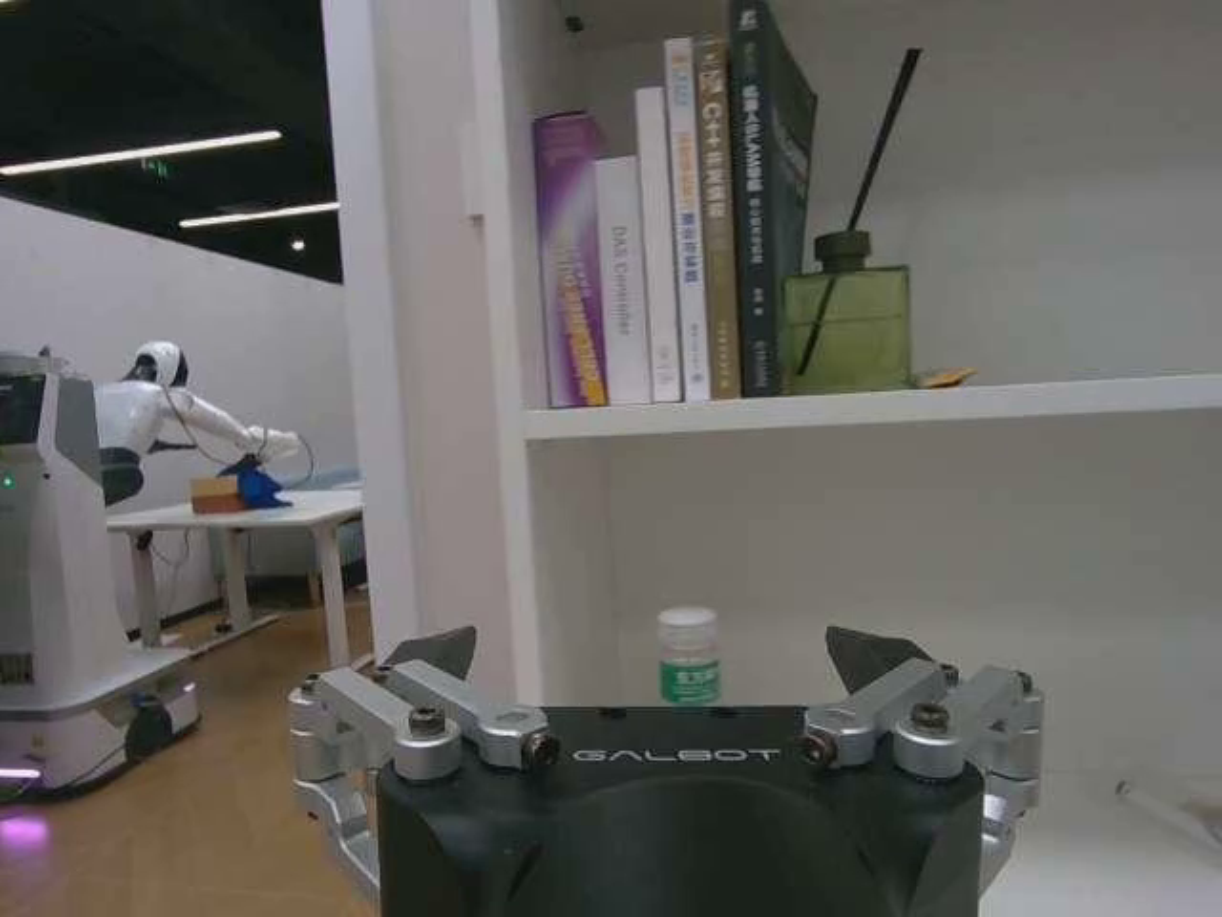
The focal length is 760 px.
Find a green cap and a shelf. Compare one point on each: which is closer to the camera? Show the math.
Green cap: at (842, 251), depth ≈ 54.5 cm
Shelf: at (993, 402), depth ≈ 42.7 cm
Depths: 42.7 < 54.5
Answer: shelf
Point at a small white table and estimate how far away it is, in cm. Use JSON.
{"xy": [287, 512], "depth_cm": 308.5}
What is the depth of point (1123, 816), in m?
0.59
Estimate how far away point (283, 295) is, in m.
5.05
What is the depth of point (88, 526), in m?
2.34
